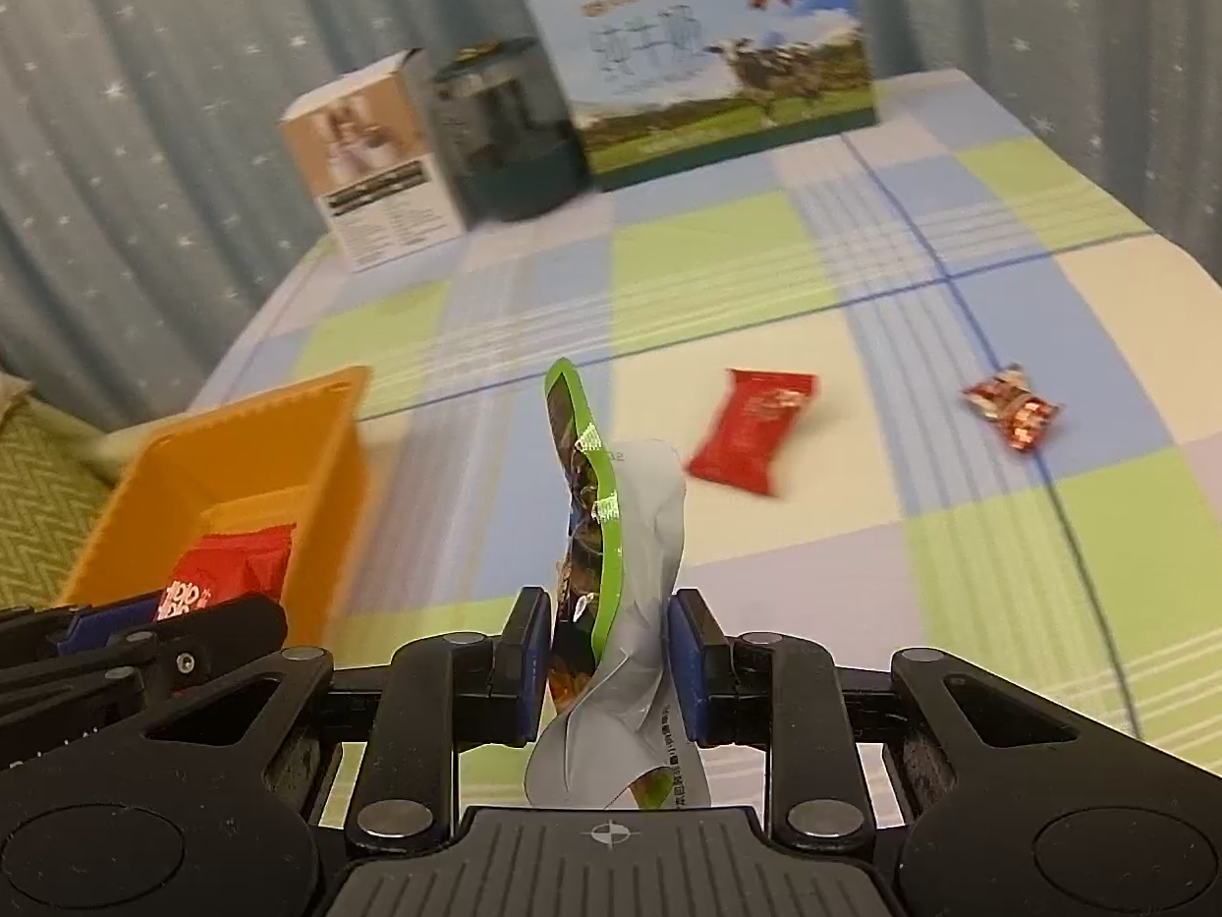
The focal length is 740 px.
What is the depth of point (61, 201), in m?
0.92
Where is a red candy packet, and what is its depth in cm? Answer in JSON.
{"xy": [234, 562], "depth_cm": 19.3}
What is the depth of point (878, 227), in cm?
48.3
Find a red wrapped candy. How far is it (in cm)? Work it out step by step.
Position in the image: (749, 429)
Edges: (727, 487), (775, 371)
Span in the image = sqrt((775 - 727)^2 + (487 - 371)^2) = 126 px
Real span: about 6.5 cm
Depth = focal length * real span / span in the image = 740 * 6.5 / 126 = 38.2 cm
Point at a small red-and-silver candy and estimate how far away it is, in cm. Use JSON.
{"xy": [1012, 410], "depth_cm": 31.8}
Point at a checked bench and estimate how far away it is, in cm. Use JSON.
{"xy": [1054, 587], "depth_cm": 26.0}
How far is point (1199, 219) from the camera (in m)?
0.86
